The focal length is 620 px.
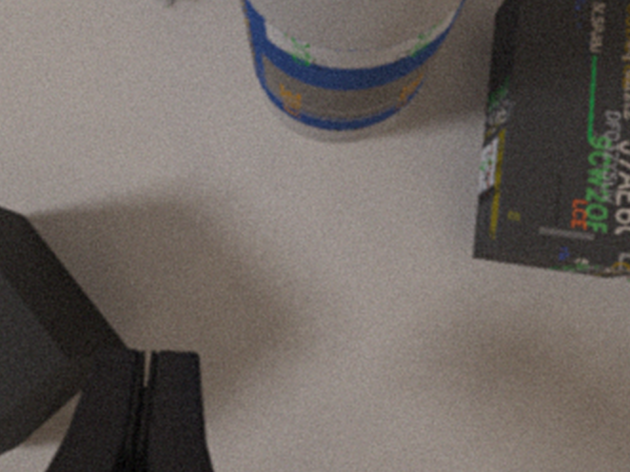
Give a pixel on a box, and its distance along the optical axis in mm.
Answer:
(625,134), 182 mm

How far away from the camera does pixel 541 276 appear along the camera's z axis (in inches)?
7.95

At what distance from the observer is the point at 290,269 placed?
0.657 ft

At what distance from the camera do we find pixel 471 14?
0.212 metres

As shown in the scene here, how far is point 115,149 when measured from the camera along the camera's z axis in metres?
0.204
